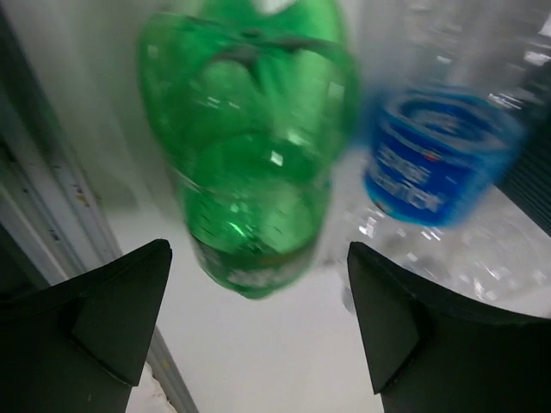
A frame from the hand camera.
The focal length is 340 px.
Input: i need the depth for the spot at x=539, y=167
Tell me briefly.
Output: The spot at x=539, y=167 sits about 19.4 centimeters away.
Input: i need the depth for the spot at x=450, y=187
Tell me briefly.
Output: The spot at x=450, y=187 sits about 13.5 centimeters away.
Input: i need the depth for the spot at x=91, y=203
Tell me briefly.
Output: The spot at x=91, y=203 sits about 15.4 centimeters away.
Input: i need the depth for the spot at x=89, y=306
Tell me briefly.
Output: The spot at x=89, y=306 sits about 8.7 centimeters away.
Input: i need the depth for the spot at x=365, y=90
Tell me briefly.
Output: The spot at x=365, y=90 sits about 15.8 centimeters away.
